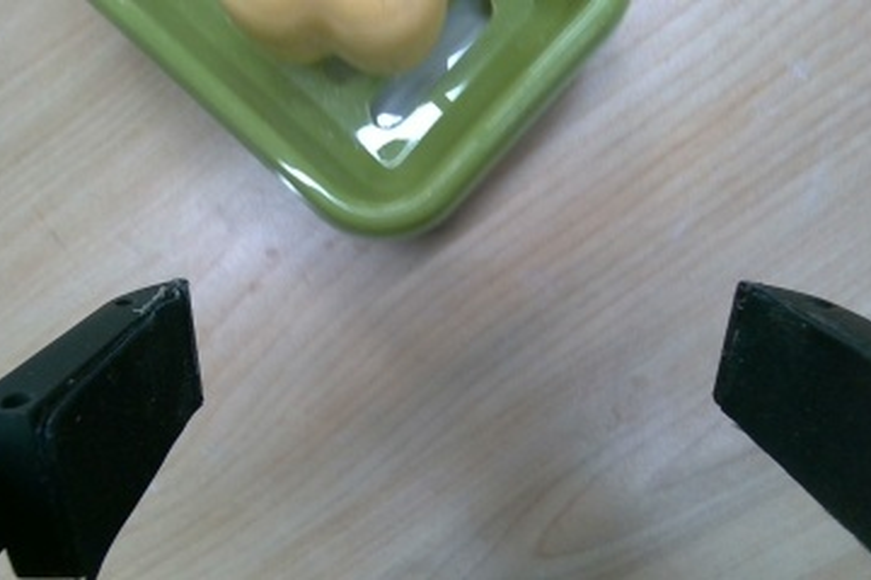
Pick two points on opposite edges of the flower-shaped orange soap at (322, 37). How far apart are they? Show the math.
Actual size ≈ 4.1 cm
Endpoints: (252, 37), (436, 37)
Size in the image = 436 - 252 = 184 px
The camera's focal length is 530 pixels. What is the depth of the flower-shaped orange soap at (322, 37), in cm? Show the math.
Depth = focal length * actual size / size in the image = 530 * 4.1 / 184 = 11.8 cm
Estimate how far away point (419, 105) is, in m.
0.145
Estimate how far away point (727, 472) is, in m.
0.151
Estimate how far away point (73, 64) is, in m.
0.158
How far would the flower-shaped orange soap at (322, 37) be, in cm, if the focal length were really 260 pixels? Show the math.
Depth = focal length * actual size / size in the image = 260 * 4.1 / 184 = 5.8 cm
